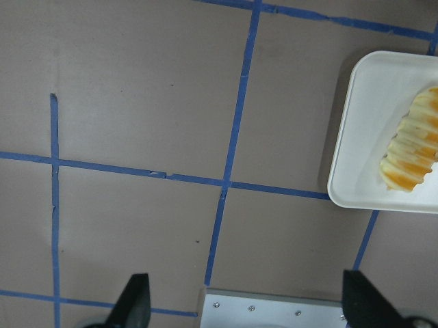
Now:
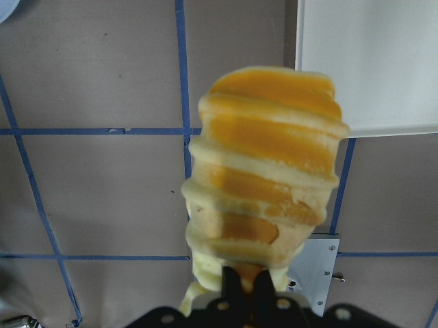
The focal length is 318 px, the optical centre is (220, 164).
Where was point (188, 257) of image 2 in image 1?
[196, 314]
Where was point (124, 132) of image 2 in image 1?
[165, 176]
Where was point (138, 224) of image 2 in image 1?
[153, 272]
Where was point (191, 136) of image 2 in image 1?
[229, 189]
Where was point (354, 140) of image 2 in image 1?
[378, 212]
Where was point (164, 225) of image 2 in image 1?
[180, 276]
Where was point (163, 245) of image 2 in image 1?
[174, 298]
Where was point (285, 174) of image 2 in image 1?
out of view
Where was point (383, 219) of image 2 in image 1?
[394, 292]
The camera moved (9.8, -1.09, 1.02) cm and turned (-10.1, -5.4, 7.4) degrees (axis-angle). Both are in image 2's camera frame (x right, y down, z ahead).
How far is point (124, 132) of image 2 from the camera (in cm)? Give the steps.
Match in image 1: (165, 176)
Lens distortion: small
Without the rotation = (165, 176) rotated by (10.1, 5.4, -7.4) degrees = (194, 125)
Parallax in x = 194 - 124 = 70 px
Pixels from centre = 194 - 220 = -26 px
Depth = (focal length × move right - pixels from centre × move ahead) / parallax = (318 × 9.8 - (-26) × 1.02) / 70 = (3116.4 - (-26.52)) / 70 = 3142.92 / 70 = 44.9 cm
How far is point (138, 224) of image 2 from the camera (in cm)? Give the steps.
Match in image 1: (153, 272)
Lens distortion: small
Without the rotation = (153, 272) rotated by (10.1, 5.4, -7.4) degrees = (196, 217)
Parallax in x = 196 - 138 = 58 px
Pixels from centre = 196 - 220 = -24 px
Depth = (focal length × move right - pixels from centre × move ahead) / parallax = (318 × 9.8 - (-24) × 1.02) / 58 = (3116.4 - (-24.48)) / 58 = 3140.88 / 58 = 54.2 cm
